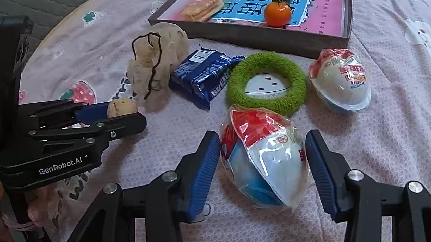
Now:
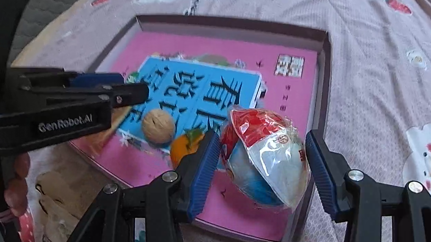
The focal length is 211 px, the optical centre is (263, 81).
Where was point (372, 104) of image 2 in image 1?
[379, 8]
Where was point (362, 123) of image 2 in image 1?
[375, 14]
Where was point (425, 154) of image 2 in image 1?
[418, 32]
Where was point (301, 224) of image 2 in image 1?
[349, 30]
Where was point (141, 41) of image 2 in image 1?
out of view
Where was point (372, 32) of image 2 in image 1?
out of view
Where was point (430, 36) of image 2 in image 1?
out of view
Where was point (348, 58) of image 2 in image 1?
out of view
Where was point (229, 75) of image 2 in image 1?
out of view
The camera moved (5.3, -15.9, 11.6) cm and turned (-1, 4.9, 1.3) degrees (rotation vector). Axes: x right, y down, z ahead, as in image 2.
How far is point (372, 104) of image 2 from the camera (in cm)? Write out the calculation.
Same point in image 1: (379, 8)
Lens distortion: too large to triangulate
Estimated depth ~ 20.2 cm
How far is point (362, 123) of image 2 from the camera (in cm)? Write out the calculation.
Same point in image 1: (375, 14)
Lens distortion: too large to triangulate
Estimated depth ~ 19.0 cm
